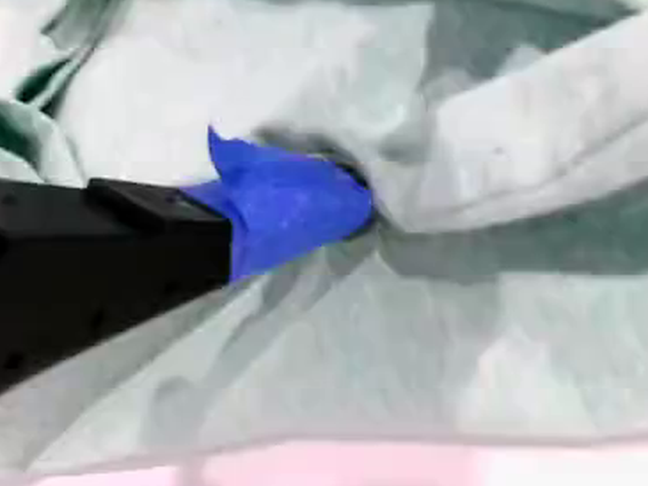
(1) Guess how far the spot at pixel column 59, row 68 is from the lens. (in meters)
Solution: around 0.184 m
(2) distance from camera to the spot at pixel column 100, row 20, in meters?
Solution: around 0.182 m
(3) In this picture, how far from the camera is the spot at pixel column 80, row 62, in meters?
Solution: around 0.183 m
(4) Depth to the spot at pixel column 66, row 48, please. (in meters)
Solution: around 0.183 m
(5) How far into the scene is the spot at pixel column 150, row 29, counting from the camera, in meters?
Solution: around 0.166 m
